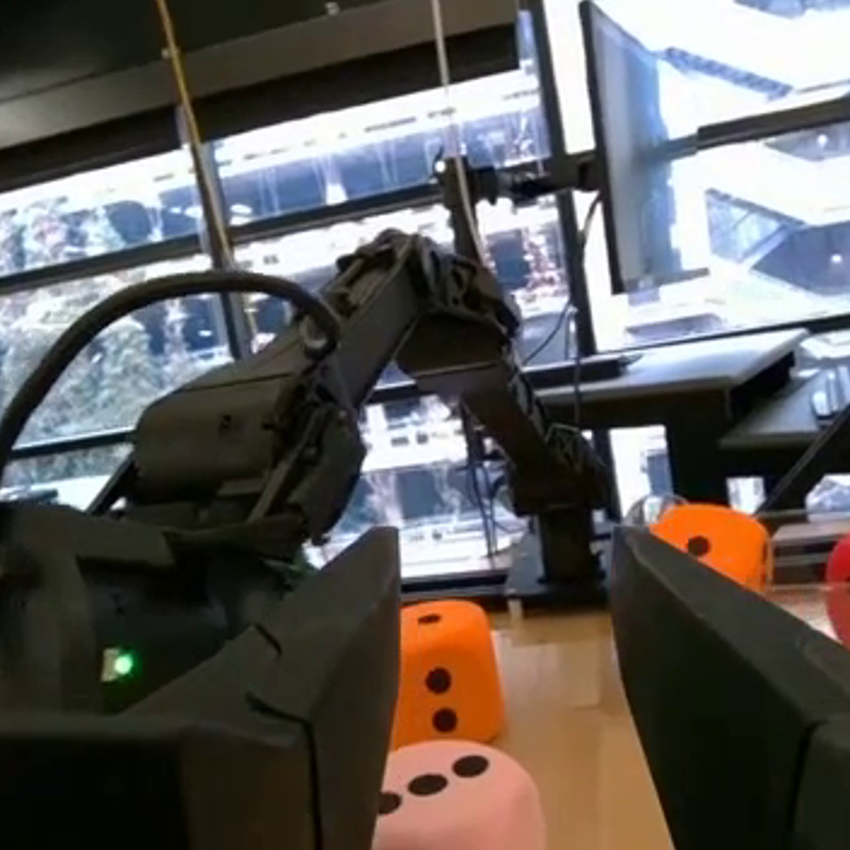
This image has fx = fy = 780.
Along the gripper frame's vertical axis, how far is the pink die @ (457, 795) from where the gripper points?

Down 207 millimetres.

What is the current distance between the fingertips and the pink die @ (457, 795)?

Roughly 264 millimetres.

